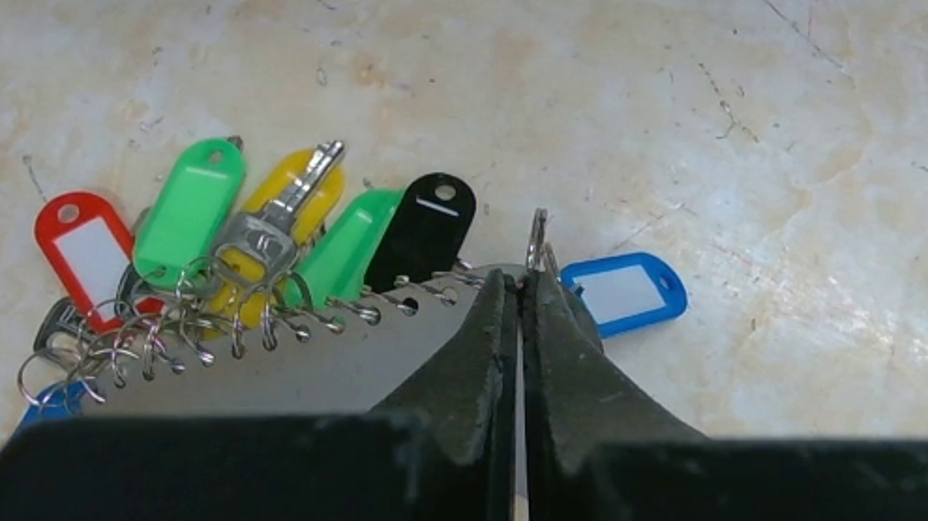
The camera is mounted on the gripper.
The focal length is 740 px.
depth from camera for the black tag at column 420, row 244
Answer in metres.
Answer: Around 0.212m.
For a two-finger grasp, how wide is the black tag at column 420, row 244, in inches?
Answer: Around 0.9in across.
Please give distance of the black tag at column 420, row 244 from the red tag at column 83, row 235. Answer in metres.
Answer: approx 0.102m
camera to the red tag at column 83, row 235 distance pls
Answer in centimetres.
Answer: About 21.7cm from the camera.
